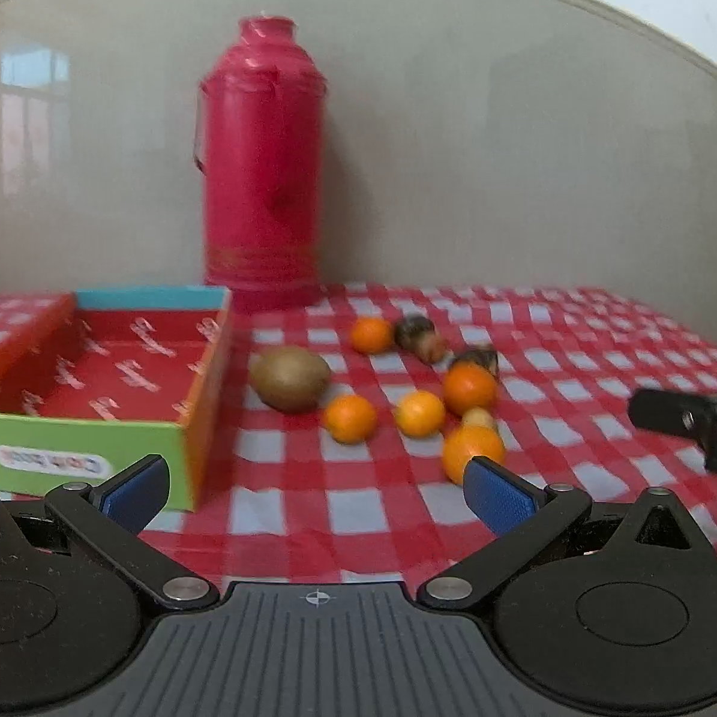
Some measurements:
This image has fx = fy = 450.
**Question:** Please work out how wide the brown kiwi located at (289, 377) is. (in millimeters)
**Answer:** 56 millimeters

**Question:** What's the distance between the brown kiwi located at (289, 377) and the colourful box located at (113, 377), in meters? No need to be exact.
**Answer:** 0.17 meters

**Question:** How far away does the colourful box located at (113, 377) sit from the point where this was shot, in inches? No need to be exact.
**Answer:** 14 inches

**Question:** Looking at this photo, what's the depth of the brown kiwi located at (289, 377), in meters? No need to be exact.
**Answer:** 0.32 meters

